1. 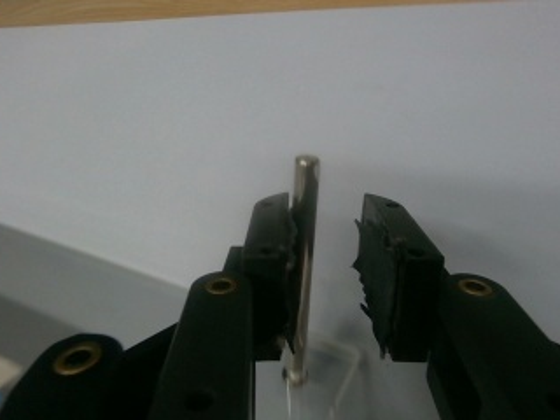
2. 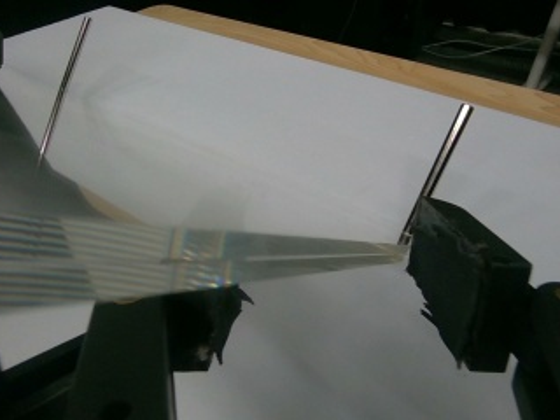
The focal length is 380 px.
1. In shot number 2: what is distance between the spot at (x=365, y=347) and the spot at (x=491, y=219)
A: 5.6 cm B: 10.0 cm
B: 10.0 cm
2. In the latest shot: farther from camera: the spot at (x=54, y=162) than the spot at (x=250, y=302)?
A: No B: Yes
B: Yes
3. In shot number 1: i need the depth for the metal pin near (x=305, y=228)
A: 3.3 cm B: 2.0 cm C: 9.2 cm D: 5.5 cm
C: 9.2 cm
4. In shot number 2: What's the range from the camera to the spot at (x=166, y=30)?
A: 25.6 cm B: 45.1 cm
B: 45.1 cm
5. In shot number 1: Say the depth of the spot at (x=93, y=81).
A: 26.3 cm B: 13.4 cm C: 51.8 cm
A: 26.3 cm
